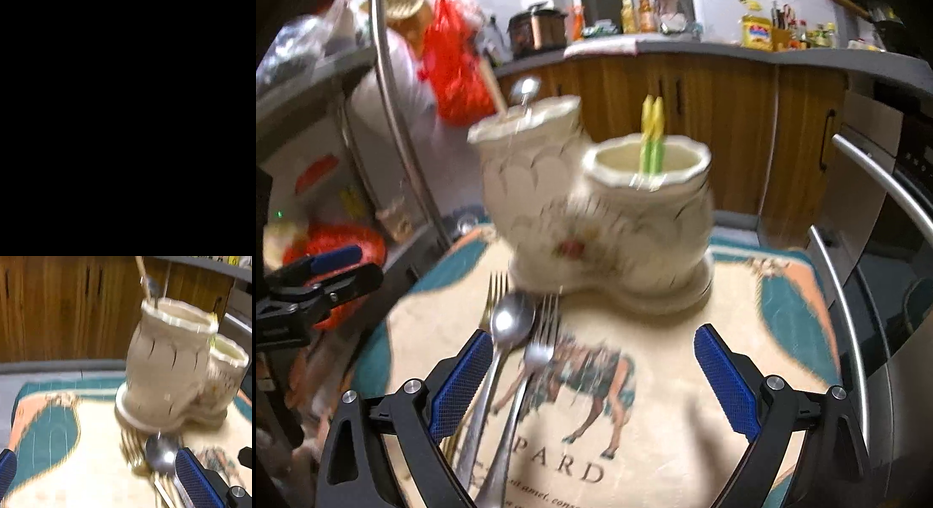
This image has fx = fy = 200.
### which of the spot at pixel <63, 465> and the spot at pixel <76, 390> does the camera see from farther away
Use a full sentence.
Between the spot at pixel <76, 390> and the spot at pixel <63, 465>, the one that lies farther from the camera is the spot at pixel <76, 390>.

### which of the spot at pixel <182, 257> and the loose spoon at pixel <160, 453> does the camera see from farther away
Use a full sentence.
Between the loose spoon at pixel <160, 453> and the spot at pixel <182, 257>, the one that lies farther from the camera is the spot at pixel <182, 257>.

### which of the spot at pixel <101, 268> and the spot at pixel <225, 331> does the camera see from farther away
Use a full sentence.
Between the spot at pixel <225, 331> and the spot at pixel <101, 268>, the one that lies farther from the camera is the spot at pixel <101, 268>.

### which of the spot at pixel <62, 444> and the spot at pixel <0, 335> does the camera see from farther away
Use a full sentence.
Between the spot at pixel <0, 335> and the spot at pixel <62, 444>, the one that lies farther from the camera is the spot at pixel <0, 335>.

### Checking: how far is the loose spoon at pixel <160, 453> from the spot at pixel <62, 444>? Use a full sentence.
Going straight from the loose spoon at pixel <160, 453> to the spot at pixel <62, 444> covers 11.4 centimetres.

